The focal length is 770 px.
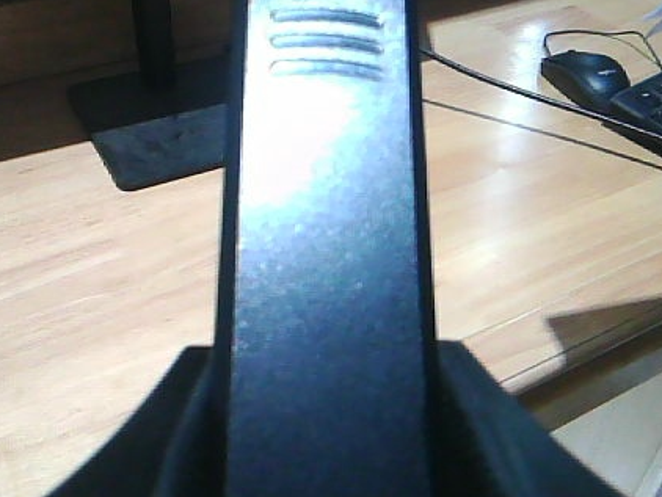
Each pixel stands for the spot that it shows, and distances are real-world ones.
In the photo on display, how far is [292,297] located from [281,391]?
0.01m

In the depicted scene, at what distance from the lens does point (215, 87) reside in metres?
0.73

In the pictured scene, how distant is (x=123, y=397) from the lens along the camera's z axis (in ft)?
1.51

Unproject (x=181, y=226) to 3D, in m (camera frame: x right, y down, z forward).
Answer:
(-0.113, -0.017, 0.579)

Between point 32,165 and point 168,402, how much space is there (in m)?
0.58

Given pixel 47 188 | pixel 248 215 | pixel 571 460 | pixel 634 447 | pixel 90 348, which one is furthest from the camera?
pixel 634 447

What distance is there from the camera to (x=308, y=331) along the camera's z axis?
10.6 centimetres

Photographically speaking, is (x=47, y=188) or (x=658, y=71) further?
(x=658, y=71)

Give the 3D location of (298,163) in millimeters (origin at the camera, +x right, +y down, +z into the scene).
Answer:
(-5, -13, 115)

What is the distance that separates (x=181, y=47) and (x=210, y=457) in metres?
0.74

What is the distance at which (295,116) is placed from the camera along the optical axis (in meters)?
0.12

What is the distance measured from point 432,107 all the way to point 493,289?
0.25 meters

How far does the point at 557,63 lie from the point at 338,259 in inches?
28.13

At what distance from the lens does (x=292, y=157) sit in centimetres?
11.6

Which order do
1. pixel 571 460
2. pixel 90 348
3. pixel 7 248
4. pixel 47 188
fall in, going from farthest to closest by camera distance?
pixel 47 188 → pixel 7 248 → pixel 90 348 → pixel 571 460

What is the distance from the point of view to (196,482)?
3.59 inches

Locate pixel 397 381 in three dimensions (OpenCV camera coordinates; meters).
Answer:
(0.009, 0.018, 0.104)

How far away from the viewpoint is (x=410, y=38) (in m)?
0.12

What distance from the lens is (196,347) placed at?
11.5cm

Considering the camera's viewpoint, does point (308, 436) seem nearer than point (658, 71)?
Yes

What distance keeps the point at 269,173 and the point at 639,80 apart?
76.3cm

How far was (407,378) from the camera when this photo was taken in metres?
0.10
